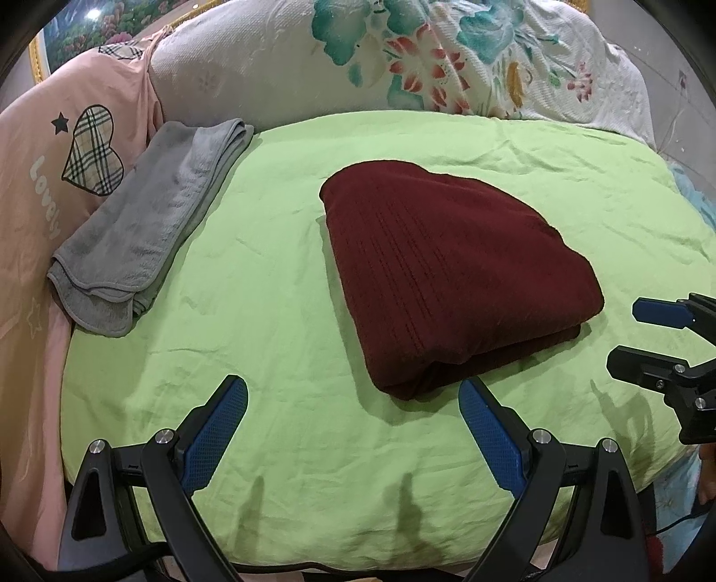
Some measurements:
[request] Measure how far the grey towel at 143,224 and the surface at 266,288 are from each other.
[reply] 27.2 cm
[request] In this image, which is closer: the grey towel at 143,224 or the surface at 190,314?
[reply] the surface at 190,314
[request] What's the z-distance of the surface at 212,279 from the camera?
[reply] 31.8 cm
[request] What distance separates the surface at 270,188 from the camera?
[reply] 41.5 cm
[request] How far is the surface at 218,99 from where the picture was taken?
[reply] 45.0 cm
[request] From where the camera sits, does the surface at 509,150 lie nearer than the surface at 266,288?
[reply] no
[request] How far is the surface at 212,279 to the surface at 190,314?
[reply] 5.5 cm
